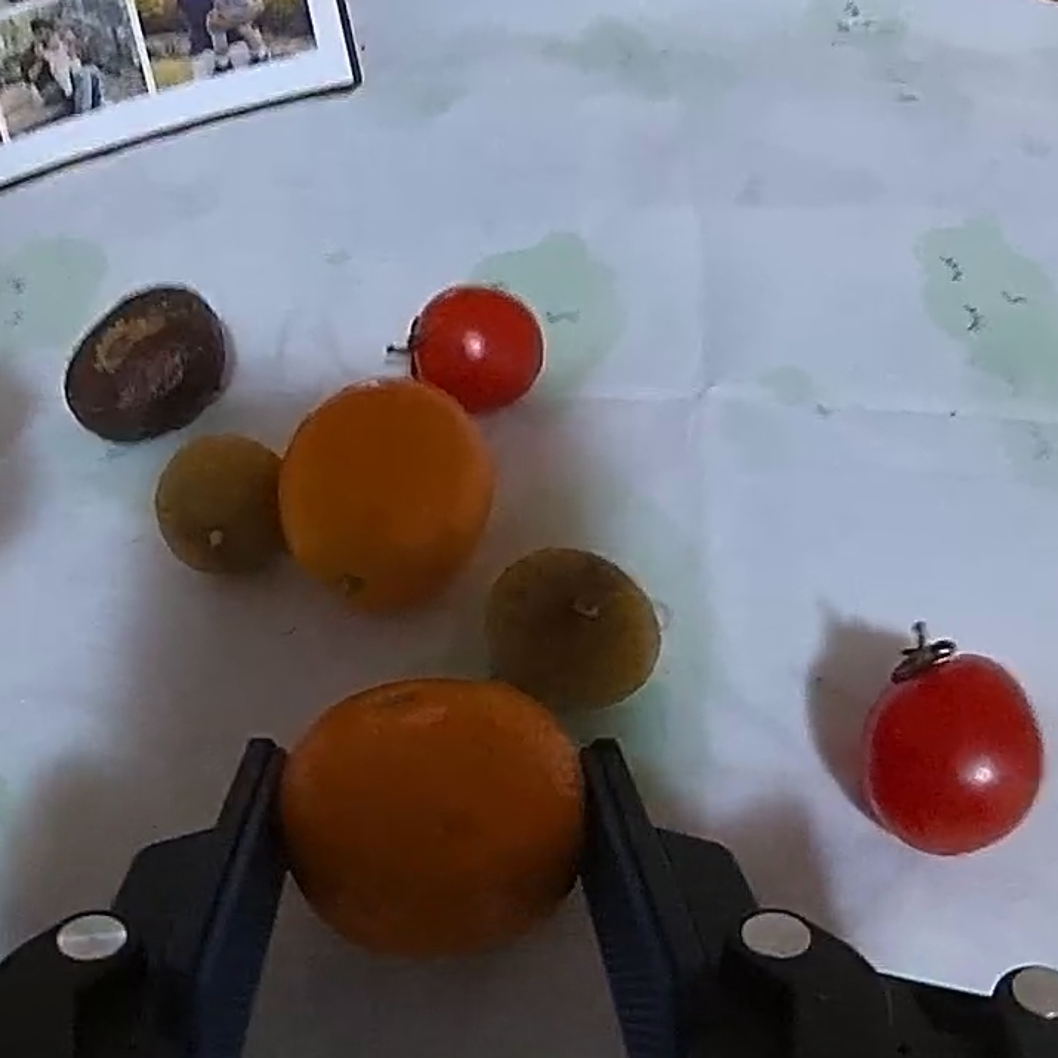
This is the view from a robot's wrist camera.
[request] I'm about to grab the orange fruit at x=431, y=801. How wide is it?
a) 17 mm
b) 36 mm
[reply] b)
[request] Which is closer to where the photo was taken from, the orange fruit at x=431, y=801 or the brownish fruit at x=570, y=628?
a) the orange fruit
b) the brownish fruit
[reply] a)
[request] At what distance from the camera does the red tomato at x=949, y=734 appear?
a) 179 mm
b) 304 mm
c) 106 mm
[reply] c)
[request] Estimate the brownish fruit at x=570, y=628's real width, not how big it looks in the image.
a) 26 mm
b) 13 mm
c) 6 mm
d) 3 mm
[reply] a)
